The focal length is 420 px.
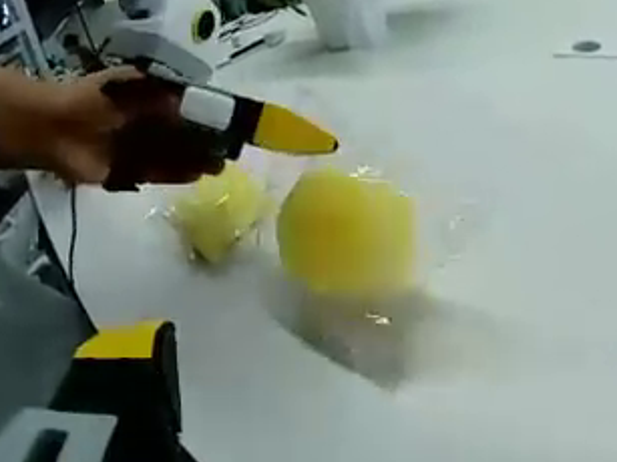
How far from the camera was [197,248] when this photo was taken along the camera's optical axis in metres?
0.390

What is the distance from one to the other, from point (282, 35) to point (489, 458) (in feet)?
3.549

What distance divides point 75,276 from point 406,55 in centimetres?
59.4

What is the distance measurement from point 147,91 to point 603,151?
353 millimetres

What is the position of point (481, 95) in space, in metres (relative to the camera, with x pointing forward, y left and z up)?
(0.435, -0.195, 0.153)

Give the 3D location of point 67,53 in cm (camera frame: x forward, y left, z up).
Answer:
(528.3, 383.8, 231.0)

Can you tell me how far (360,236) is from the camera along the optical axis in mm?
236

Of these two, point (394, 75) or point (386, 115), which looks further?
point (394, 75)

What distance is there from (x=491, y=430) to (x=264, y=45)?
110.9cm

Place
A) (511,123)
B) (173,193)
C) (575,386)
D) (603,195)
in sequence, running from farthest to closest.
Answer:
1. (173,193)
2. (511,123)
3. (603,195)
4. (575,386)

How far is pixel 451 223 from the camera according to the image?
0.304 metres

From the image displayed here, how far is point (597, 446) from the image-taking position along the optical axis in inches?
5.76

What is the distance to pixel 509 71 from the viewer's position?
1.497 ft

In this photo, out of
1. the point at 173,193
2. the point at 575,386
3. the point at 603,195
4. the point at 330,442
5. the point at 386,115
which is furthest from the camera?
the point at 173,193

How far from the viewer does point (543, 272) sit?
23.4 centimetres

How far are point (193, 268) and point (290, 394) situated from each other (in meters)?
0.183

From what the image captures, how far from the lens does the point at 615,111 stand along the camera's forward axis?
311 mm

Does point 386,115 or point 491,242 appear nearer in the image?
point 491,242

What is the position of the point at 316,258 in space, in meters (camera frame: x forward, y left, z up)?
(0.250, -0.004, -0.016)

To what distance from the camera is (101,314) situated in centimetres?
39.4

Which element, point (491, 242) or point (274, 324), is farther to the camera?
point (274, 324)

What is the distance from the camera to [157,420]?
84 mm

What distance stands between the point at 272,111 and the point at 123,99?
107mm
